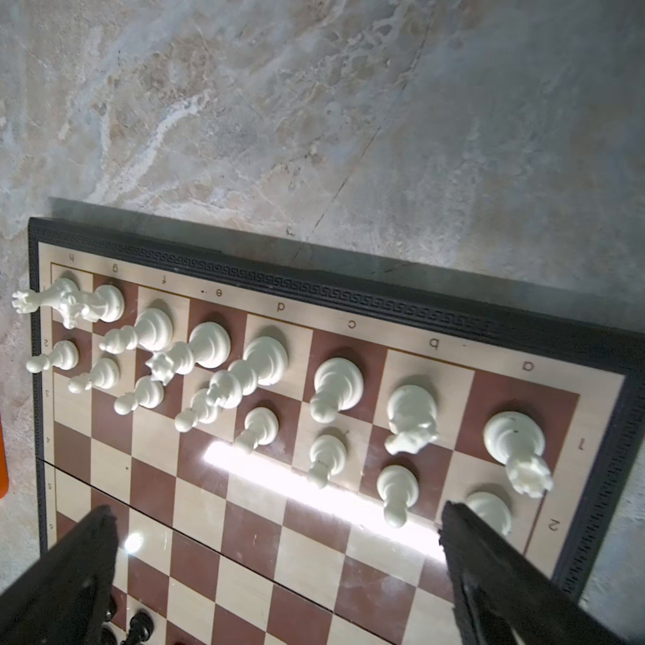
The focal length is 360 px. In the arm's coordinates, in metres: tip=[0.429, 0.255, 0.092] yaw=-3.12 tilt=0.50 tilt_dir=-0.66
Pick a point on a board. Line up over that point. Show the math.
Board: at (249, 565)
Where the gripper would land: (335, 418)
Gap right in the image ~ -0.044 m
Gap up in the image ~ -0.083 m
Image right, in the arm's axes = (cos(yaw), sin(yaw)) = (cos(-3.12), sin(-3.12)) = (-1.000, -0.022)
Image up, in the arm's axes = (-sin(yaw), cos(yaw)) = (0.022, -1.000)
Move = gap right * image right + gap up * image up = -0.044 * (-1.000, -0.022) + (-0.083) * (0.022, -1.000) = (0.042, 0.084) m
New position = tip + move = (0.429, 0.255) + (0.042, 0.084) = (0.471, 0.339) m
Length of the move = sqrt(0.042**2 + 0.084**2) = 0.094 m
Lined up before moving (within 0.02 m)? 0.094 >= 0.02, so no
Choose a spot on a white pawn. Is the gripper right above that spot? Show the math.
White pawn: at (63, 357)
Where the gripper would land: (335, 418)
Gap right in the image ~ -0.153 m
Gap up in the image ~ 0.012 m
Image right, in the arm's axes = (cos(yaw), sin(yaw)) = (cos(-3.12), sin(-3.12)) = (-1.000, -0.022)
Image up, in the arm's axes = (-sin(yaw), cos(yaw)) = (0.022, -1.000)
Move = gap right * image right + gap up * image up = -0.153 * (-1.000, -0.022) + 0.012 * (0.022, -1.000) = (0.153, -0.009) m
New position = tip + move = (0.429, 0.255) + (0.153, -0.009) = (0.582, 0.246) m
Length of the move = sqrt(0.153**2 + (-0.009)**2) = 0.153 m
Lined up (within 0.02 m)? 0.153 >= 0.02, so no
